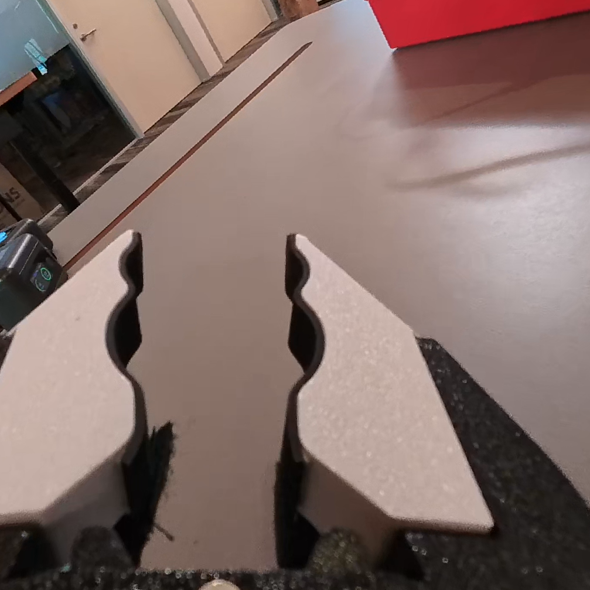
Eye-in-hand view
Camera-to-spot at pixel (552, 94) range? Measure in m. Round it. Just the number.
0.29

For this image, is the camera closer to the spot at pixel (225, 431) or not, when compared with the spot at pixel (61, 191)? Yes or no?
Yes

Give me the depth of the spot at pixel (388, 195). Measure in m. Round it. Just the number.
0.29

i need the depth for the spot at pixel (561, 282)
Measure in m. Round it. Just the number.
0.20

Camera distance of the spot at pixel (287, 474)? Measure in m. Round it. Just the number.
0.18

what depth is the spot at pixel (52, 121) at
Measure in m. Round it. Just the number.
3.62

how far is it the spot at pixel (388, 195) to the spot at pixel (52, 121)
Measure in m. Round it. Just the number.
4.17

Estimate how far the spot at pixel (61, 191) lies from the spot at pixel (552, 94) in the physical scene. Measure in m. Round it. Just the number.
2.01

